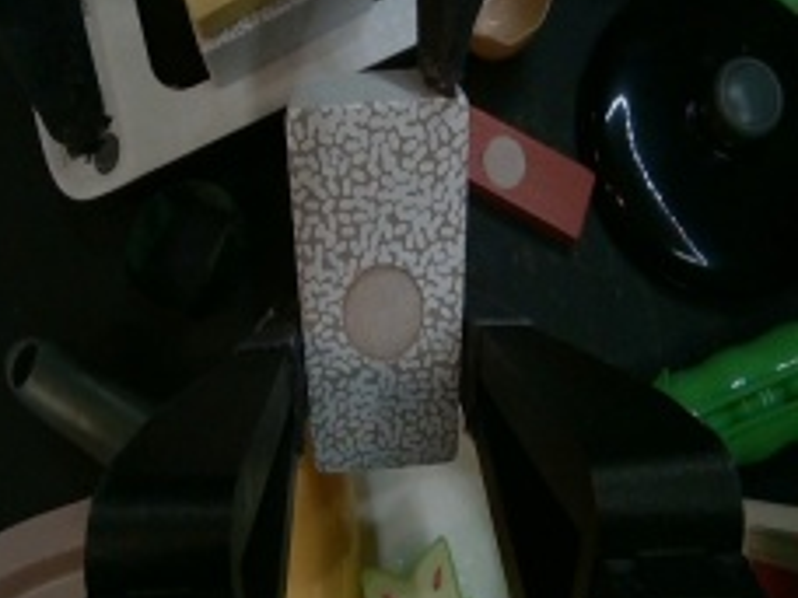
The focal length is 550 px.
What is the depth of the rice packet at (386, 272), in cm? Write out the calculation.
Real size ≈ 3.6 cm
Opposite edges: (299, 272), (463, 272)
Apparent size = 463 - 299 = 164 px
Depth = focal length × real size / apparent size = 550 × 3.6 / 164 = 12.1 cm
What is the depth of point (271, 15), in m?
0.20
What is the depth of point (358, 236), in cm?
11.7
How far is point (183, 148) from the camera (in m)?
0.22
